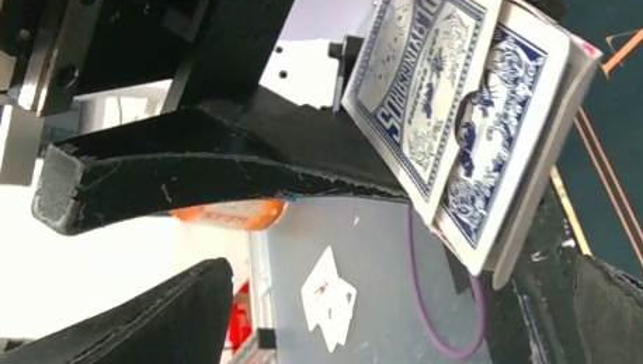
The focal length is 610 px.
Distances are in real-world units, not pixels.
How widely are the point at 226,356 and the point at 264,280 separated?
132 mm

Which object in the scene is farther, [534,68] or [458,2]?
[458,2]

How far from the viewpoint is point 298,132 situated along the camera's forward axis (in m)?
0.192

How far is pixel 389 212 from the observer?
630 millimetres

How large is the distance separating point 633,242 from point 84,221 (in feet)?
1.085

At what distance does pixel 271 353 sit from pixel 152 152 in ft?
2.424

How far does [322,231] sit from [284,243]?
0.123 m

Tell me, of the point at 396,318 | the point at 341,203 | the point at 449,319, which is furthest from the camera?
the point at 341,203

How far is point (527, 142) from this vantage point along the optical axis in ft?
0.433

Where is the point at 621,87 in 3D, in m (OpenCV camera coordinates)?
(0.202, -0.064, 0.389)

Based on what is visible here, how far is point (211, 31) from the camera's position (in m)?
0.174

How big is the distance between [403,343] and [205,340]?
464 mm

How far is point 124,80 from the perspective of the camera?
0.172 meters

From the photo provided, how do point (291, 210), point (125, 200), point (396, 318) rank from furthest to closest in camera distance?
point (291, 210) → point (396, 318) → point (125, 200)

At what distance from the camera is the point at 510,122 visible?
13.8 cm

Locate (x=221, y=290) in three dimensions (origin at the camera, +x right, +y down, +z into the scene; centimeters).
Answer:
(-2.2, 2.5, 14.4)

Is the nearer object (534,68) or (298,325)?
(534,68)

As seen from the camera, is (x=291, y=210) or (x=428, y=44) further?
(x=291, y=210)

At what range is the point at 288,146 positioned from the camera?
0.179 meters

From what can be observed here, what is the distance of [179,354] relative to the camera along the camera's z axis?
117mm

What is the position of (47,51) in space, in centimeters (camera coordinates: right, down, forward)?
(-5.7, -2.7, 13.7)

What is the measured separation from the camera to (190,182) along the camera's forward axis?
6.36 inches

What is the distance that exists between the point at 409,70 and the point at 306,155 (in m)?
0.041
